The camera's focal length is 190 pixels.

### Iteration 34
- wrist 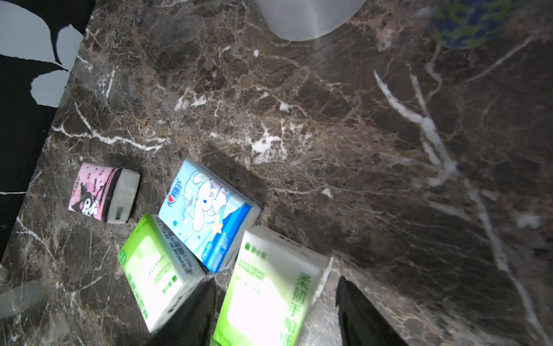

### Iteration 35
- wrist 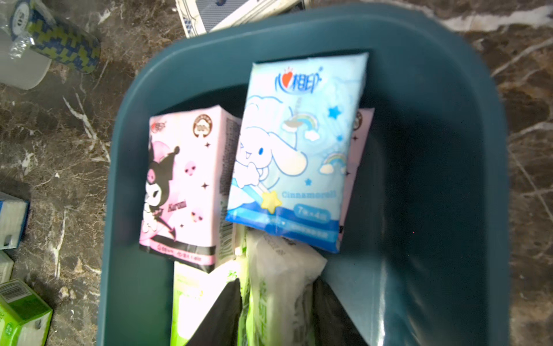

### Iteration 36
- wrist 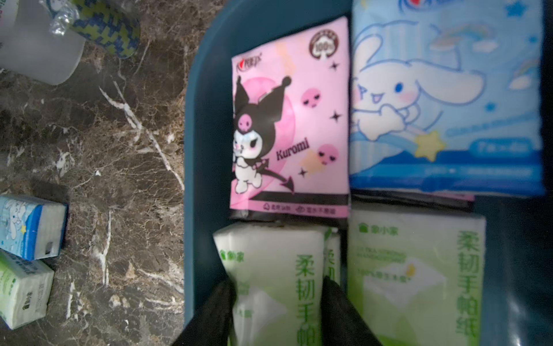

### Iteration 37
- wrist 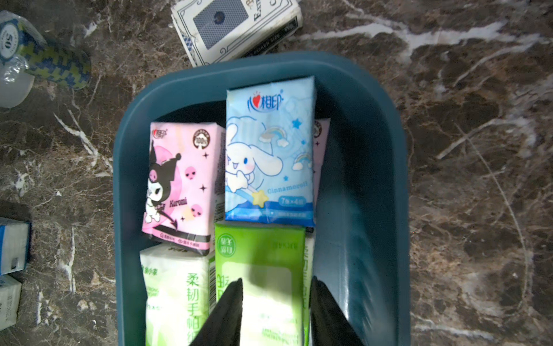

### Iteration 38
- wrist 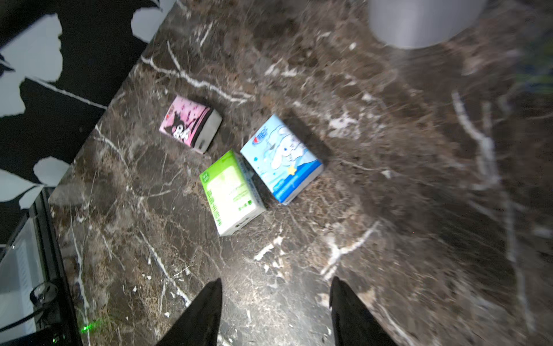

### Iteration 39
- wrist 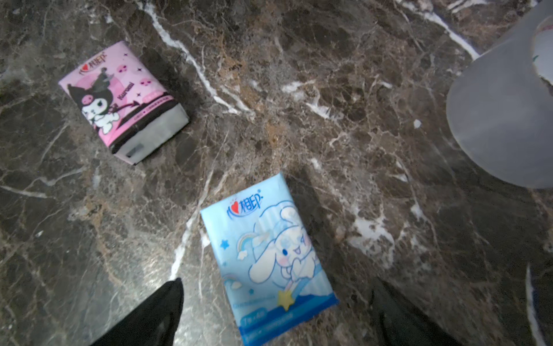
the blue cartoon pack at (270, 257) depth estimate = 10 cm
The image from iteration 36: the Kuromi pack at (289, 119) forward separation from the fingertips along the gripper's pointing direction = 2 cm
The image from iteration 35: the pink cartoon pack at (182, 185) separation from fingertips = 7 cm
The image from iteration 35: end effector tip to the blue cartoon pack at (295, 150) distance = 6 cm
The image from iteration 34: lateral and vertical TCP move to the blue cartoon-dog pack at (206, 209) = left 5 cm, up 0 cm
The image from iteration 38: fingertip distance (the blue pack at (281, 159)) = 12 cm
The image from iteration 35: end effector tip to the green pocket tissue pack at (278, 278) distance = 3 cm
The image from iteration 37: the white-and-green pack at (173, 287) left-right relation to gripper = left
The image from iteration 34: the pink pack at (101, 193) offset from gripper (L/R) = left 18 cm
